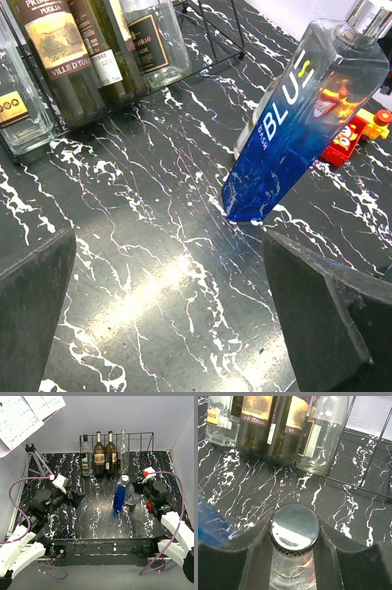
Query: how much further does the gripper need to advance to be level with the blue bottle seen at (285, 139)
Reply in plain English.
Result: Roughly 170mm.
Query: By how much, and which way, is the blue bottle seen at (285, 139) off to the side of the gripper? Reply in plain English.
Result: Just about 115mm to the right.
